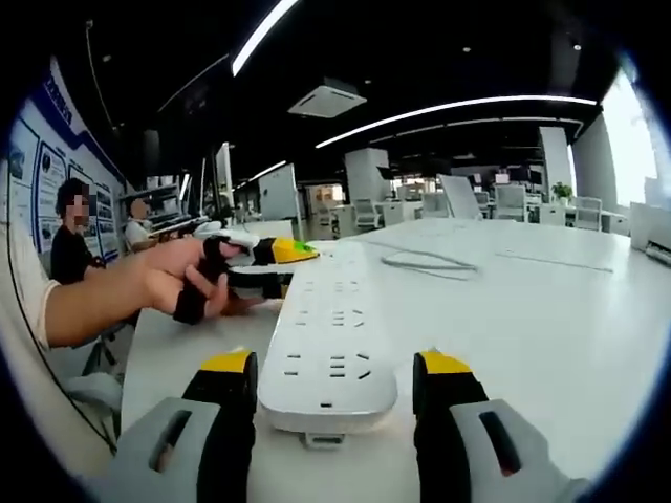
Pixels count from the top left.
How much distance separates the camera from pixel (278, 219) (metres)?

roughly 2.668 metres

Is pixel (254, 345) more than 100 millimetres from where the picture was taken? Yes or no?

yes

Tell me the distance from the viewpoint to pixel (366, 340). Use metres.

roughly 0.112 metres

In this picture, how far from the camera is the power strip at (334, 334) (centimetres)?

roughly 11.7 centimetres

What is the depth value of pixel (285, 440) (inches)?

roughly 3.5 inches

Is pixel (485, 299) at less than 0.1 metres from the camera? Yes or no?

no

